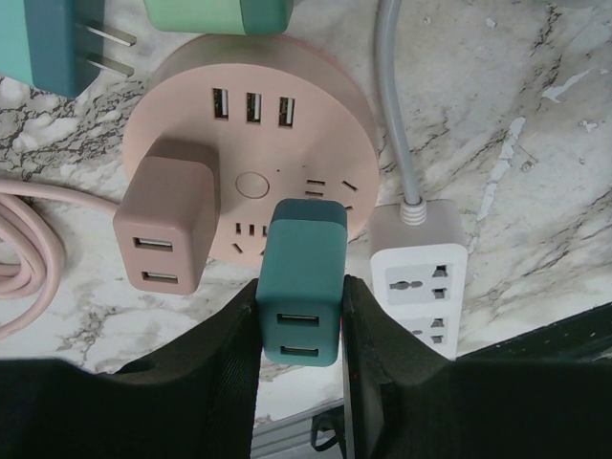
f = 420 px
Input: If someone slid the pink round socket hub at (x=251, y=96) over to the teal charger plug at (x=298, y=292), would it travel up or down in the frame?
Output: down
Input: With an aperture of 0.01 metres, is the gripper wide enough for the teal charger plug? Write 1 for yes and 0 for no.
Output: 0
